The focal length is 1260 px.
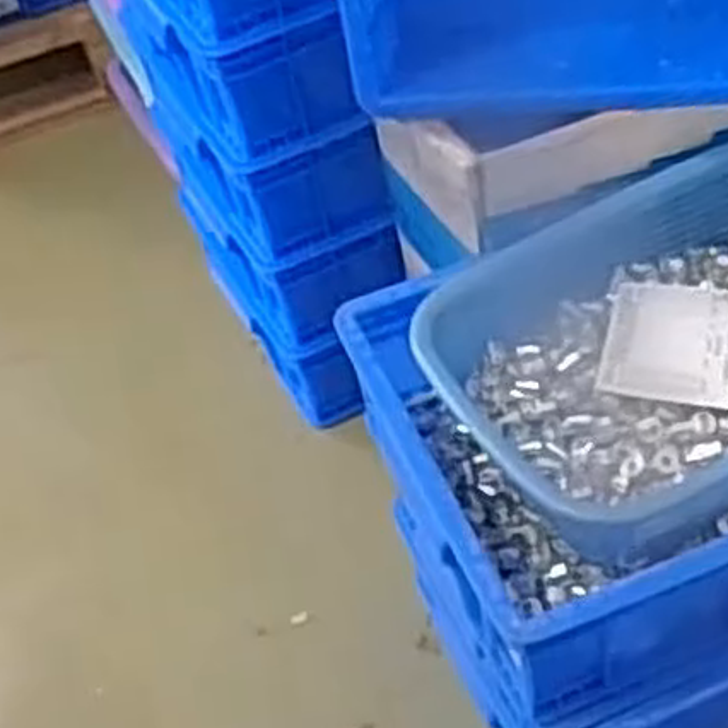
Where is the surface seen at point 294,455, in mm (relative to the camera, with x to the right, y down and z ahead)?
(-66, 89, 1236)

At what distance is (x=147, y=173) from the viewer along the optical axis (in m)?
1.550

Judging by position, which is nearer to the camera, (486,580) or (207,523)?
(486,580)

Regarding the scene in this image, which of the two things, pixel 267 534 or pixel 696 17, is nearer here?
pixel 696 17

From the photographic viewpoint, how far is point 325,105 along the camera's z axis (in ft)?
3.360

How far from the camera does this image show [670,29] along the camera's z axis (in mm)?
946

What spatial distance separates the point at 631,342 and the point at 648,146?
0.481 feet

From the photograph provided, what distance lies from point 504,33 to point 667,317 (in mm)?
265

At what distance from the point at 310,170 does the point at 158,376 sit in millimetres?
348

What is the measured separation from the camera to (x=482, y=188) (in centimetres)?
88.1

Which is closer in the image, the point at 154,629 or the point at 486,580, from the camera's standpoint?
the point at 486,580

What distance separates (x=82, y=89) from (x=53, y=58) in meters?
0.053

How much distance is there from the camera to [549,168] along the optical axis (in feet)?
2.898

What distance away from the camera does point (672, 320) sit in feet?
2.808

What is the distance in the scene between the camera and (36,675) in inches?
43.83

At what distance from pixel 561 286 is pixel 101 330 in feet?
2.049

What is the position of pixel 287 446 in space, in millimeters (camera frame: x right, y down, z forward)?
(-73, 82, 1247)

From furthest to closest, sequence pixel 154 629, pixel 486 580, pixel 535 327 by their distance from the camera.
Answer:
pixel 154 629
pixel 535 327
pixel 486 580

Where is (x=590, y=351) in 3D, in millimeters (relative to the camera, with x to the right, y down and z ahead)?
(157, -9, 865)

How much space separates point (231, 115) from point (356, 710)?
481 mm

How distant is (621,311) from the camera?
881 mm

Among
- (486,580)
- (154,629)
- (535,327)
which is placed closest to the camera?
(486,580)

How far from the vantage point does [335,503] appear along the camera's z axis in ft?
3.869
